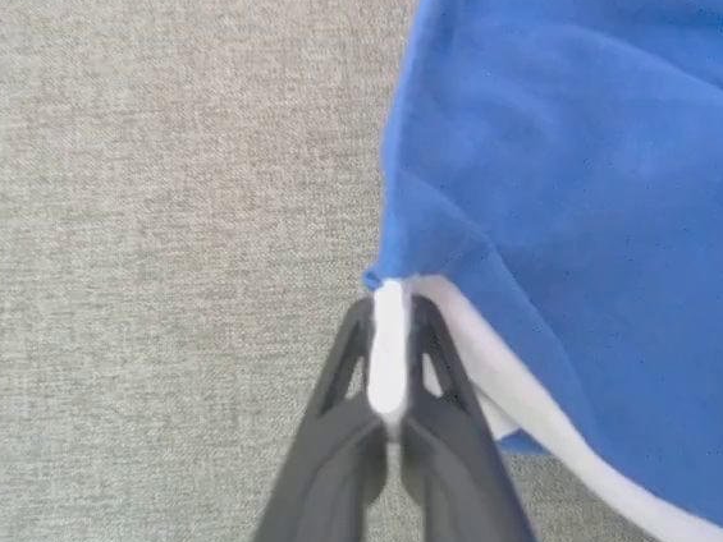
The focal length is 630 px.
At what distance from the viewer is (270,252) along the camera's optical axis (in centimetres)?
16.5

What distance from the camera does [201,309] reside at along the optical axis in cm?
16.4

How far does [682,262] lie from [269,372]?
11.0cm

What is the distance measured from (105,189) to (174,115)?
0.088 ft

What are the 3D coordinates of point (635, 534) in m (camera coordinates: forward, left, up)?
(0.155, -0.068, -0.066)

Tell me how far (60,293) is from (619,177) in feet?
0.483

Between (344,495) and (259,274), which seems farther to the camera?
(259,274)

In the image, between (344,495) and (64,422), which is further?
(64,422)

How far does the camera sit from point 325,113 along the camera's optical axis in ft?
0.558

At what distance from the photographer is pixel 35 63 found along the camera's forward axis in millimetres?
180

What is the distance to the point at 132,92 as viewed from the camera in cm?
17.6

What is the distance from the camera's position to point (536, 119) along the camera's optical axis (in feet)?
0.530

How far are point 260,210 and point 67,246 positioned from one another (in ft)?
0.165

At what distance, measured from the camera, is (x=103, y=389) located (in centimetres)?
16.4

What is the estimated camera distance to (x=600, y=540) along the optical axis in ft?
0.510

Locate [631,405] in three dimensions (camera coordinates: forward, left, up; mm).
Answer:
(154, -67, -34)

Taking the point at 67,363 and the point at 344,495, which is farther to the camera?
the point at 67,363

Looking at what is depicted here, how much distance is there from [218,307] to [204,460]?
0.123ft

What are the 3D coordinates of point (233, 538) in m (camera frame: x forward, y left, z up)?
(0.160, 0.031, -0.065)

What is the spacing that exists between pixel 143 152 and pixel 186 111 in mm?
16

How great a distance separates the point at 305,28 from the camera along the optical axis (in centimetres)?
17.6
